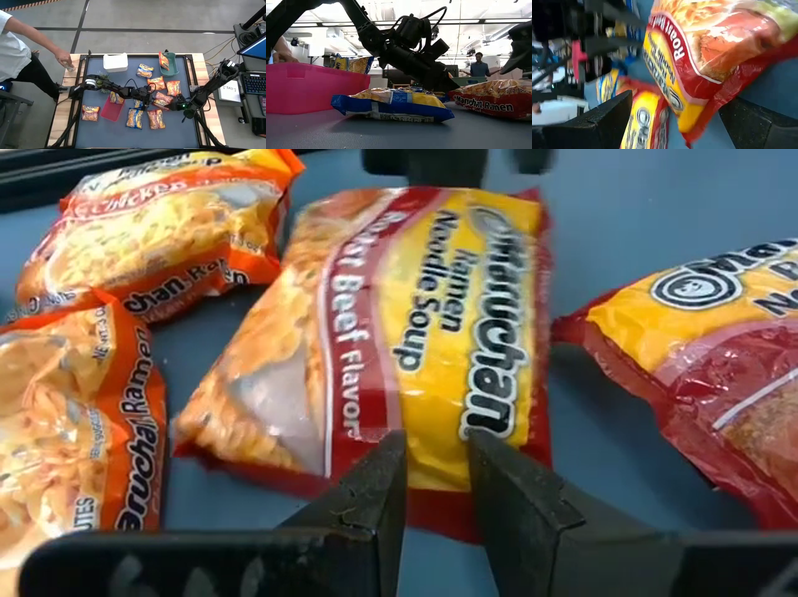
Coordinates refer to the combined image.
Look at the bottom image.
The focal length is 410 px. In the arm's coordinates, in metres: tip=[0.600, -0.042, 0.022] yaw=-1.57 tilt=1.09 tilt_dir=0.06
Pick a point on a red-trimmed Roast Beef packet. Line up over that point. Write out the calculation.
Red-trimmed Roast Beef packet: pixel (412, 336)
Spot straight below the gripper: (439, 446)
Offset right in the picture ≈ -0.005 m
Offset up in the picture ≈ 0.025 m
Picture right, in the arm's axes = (cos(yaw), sin(yaw)) = (cos(-1.57), sin(-1.57)) = (0.001, -1.000)
Picture up, in the arm's axes = (-sin(yaw), cos(yaw)) = (1.000, 0.001)
Move = offset right × picture right + offset up × picture up = -0.005 × (0.001, -1.000) + 0.025 × (1.000, 0.001) = (0.025, 0.005) m
Goal = tip + move = (0.600, -0.042) + (0.025, 0.005) = (0.625, -0.037) m
Distance to move = √(0.025² + 0.005²) = 0.025 m
Lined up to begin with (within 0.02 m)? 0.025 ≥ 0.02, so no
